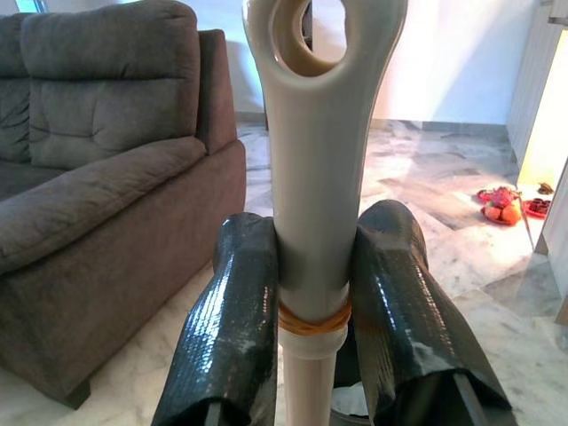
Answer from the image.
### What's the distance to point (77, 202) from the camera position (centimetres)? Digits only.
81.5

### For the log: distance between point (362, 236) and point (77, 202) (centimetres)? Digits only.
88.2

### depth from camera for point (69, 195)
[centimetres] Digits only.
82.5

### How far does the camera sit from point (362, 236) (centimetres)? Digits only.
8.3

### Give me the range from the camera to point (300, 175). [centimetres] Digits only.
7.6

